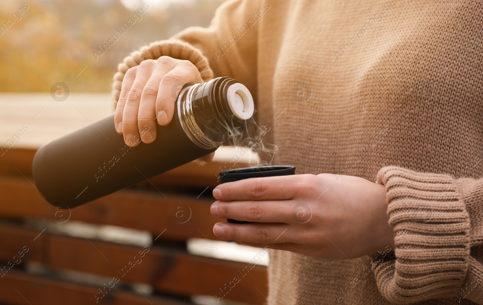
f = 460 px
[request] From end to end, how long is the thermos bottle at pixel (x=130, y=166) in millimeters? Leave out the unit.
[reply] 242
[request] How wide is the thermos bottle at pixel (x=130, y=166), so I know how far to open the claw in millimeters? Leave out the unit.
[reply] 76
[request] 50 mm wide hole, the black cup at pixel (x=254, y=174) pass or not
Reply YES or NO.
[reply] NO.
